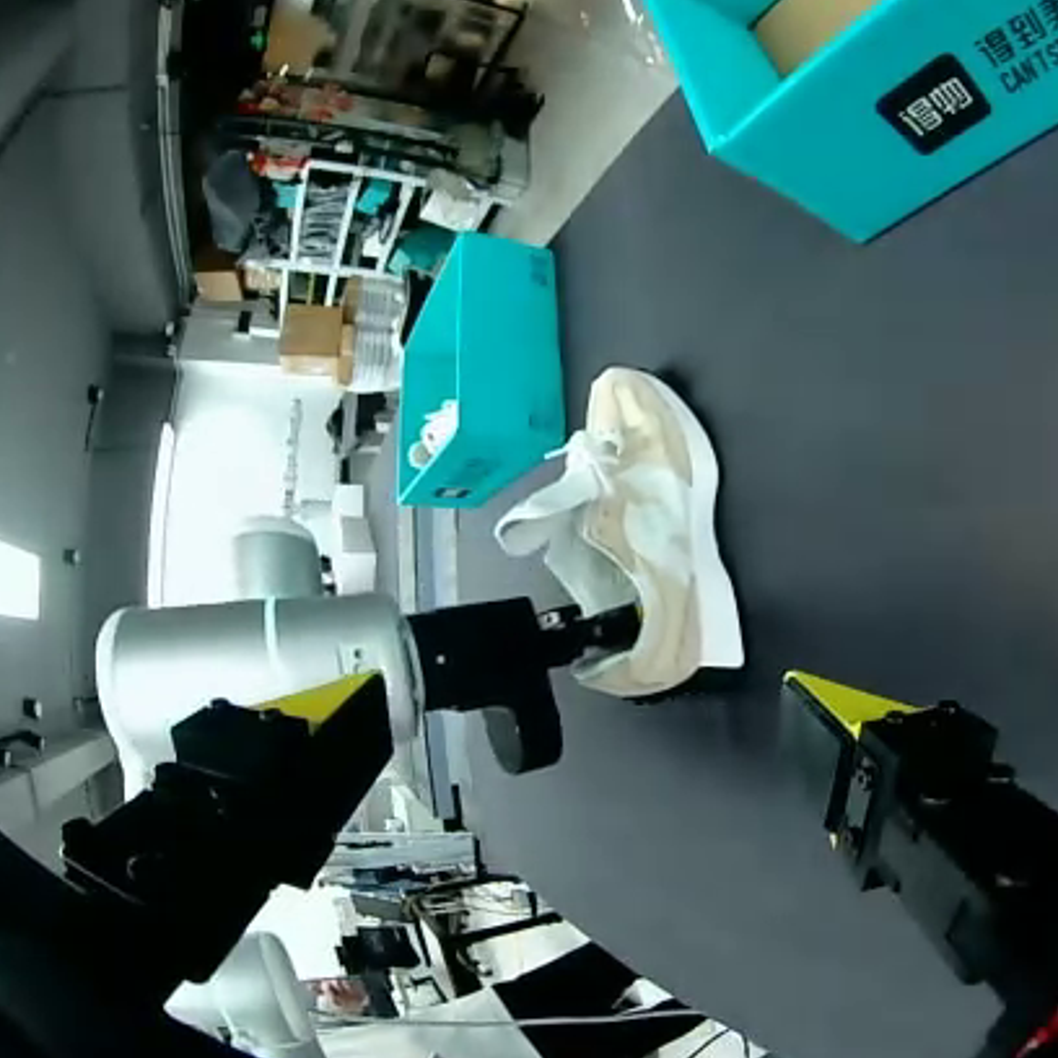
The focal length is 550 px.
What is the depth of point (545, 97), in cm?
300.7
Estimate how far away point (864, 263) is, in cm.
30.9
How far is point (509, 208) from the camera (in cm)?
332.2
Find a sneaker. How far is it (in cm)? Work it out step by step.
Location: (621, 530)
Edge pixels: (573, 438), (705, 664)
Size in the image = √((705 - 573)² + (664 - 438)²) = 262 px
Physical size ≈ 20.3 cm
Depth = focal length × physical size / size in the image = 550 × 20.3 / 262 = 42.6 cm
